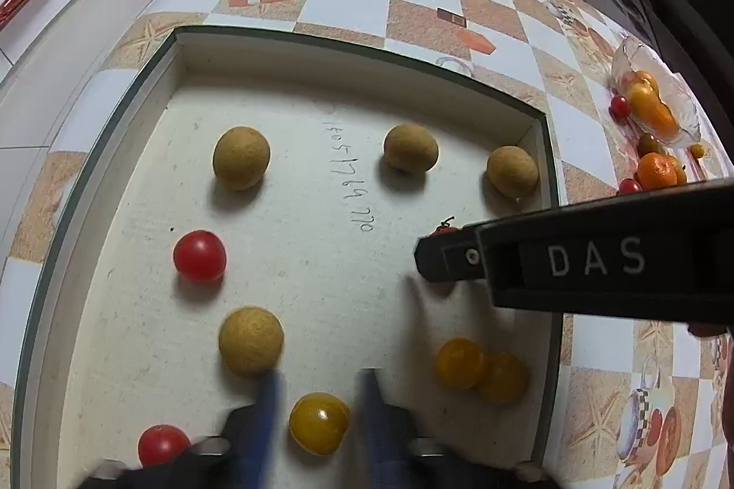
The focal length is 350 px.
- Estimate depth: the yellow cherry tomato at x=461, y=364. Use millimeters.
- 129 millimeters
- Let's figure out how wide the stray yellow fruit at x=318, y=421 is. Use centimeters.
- 2.0 centimeters
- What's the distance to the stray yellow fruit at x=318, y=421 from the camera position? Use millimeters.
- 113 millimeters
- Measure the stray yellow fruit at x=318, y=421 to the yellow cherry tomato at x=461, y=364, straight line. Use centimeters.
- 6.0 centimeters
